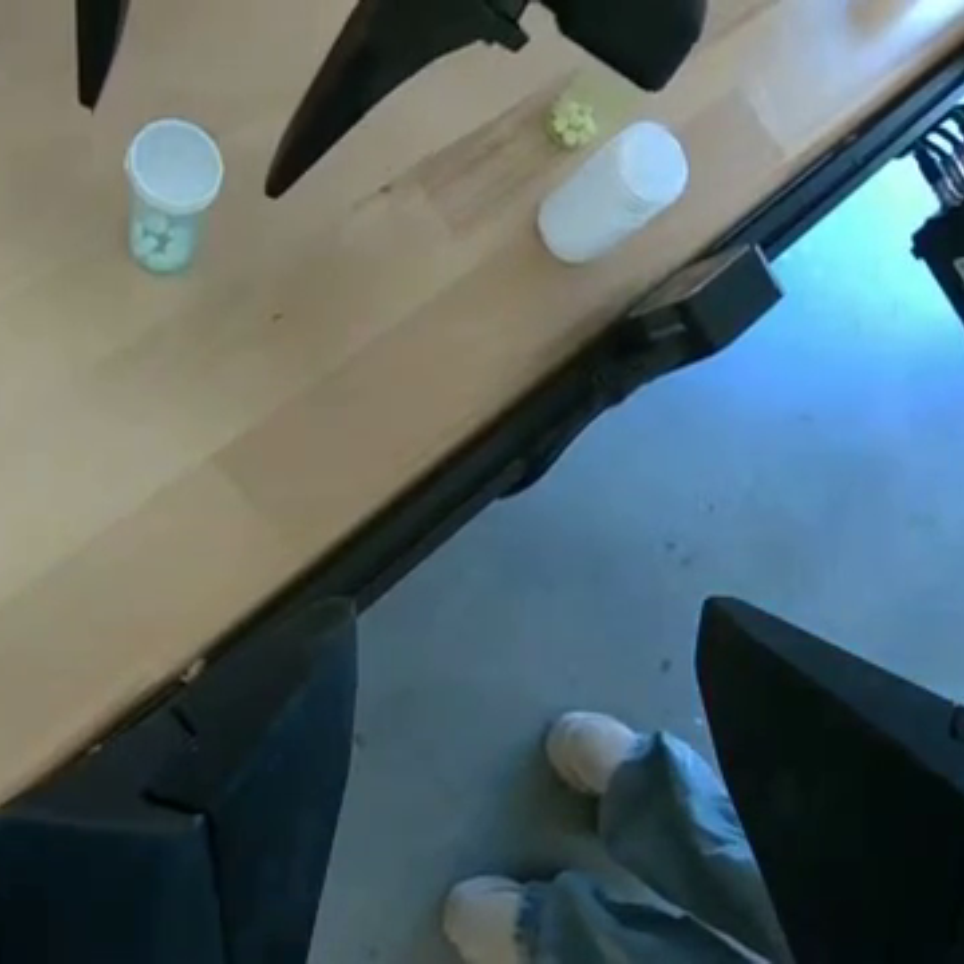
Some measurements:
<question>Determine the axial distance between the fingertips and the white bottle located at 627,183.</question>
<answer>23.5 centimeters.</answer>
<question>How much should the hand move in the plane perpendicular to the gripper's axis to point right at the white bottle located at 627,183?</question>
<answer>Right 5.6 centimeters; up 5.3 centimeters.</answer>
